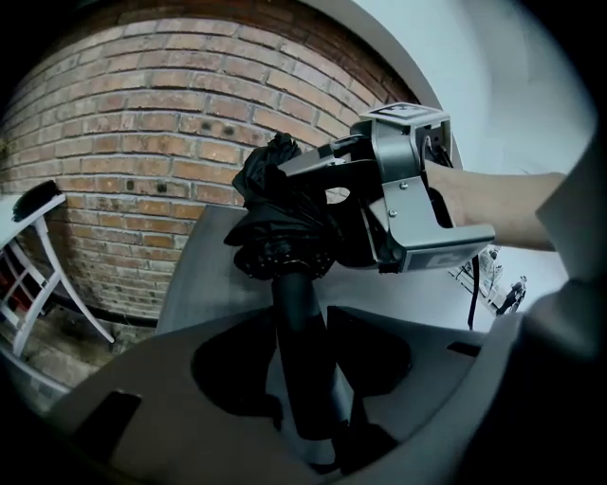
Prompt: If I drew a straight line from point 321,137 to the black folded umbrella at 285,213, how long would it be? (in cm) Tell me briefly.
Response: Straight line: 42.9 cm.

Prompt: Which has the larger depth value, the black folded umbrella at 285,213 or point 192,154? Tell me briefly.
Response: I'd go with point 192,154.

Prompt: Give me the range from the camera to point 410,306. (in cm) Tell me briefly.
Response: About 28.6 cm from the camera.

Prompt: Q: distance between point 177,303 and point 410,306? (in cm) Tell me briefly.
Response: They're about 45.2 cm apart.

